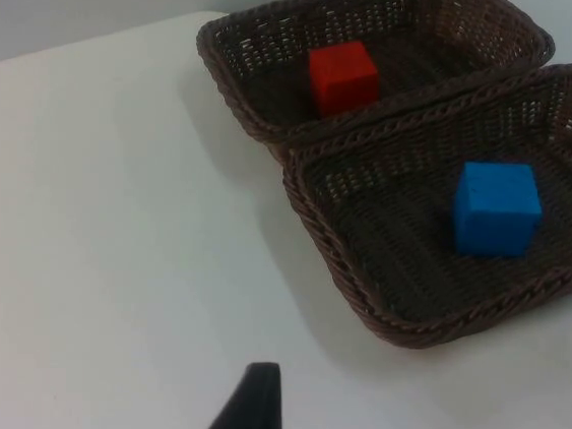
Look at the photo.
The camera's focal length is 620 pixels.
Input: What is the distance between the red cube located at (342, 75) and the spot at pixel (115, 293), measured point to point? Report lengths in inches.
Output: about 10.3 in
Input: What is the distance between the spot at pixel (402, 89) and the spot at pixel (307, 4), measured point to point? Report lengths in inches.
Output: about 5.0 in
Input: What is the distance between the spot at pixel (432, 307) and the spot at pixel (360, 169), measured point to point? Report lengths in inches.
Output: about 5.1 in
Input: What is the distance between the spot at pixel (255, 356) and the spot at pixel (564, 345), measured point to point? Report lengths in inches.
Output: about 8.6 in
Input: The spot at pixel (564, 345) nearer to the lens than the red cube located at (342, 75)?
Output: yes
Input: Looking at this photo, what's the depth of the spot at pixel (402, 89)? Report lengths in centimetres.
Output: about 60.7 cm
